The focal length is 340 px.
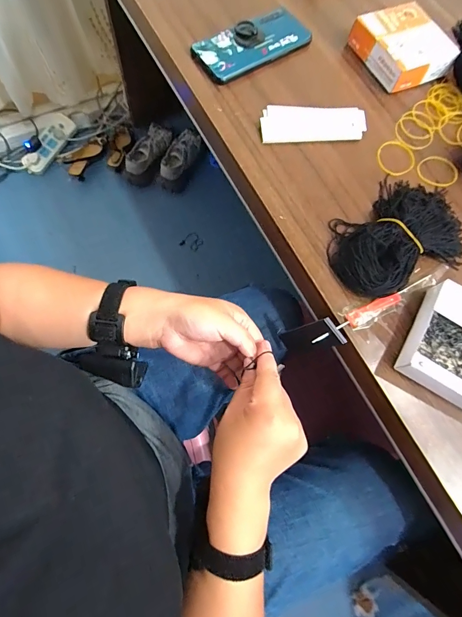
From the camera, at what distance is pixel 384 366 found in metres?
0.349

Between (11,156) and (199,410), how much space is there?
128.8 cm

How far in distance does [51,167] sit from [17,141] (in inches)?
7.22

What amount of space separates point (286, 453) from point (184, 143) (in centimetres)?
121.4

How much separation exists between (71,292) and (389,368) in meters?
0.335

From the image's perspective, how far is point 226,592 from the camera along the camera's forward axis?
271 mm

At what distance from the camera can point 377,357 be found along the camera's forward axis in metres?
0.352

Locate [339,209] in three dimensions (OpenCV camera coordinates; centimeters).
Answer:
(12.6, -11.4, 40.1)

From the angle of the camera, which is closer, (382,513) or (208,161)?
(382,513)

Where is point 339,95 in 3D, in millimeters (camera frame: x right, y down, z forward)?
(149, -291, 476)

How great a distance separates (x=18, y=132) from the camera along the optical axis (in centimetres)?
122.5

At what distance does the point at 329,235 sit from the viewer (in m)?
0.391

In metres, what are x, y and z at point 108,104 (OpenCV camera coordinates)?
(-0.471, -0.777, 1.300)

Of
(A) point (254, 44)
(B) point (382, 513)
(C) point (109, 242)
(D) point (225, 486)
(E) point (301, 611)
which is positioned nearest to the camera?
(D) point (225, 486)

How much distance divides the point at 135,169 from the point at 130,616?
1.283m

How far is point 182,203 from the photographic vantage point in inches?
47.69

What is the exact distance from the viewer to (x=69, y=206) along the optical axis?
3.981ft

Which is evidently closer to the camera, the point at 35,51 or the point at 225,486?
the point at 225,486

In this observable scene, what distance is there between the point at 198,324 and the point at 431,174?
348 millimetres

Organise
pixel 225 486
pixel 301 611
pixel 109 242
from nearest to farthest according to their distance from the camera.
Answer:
pixel 225 486
pixel 301 611
pixel 109 242

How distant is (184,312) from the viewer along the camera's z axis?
12.96 inches

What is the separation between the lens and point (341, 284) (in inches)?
14.71

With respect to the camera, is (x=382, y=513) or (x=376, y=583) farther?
(x=376, y=583)
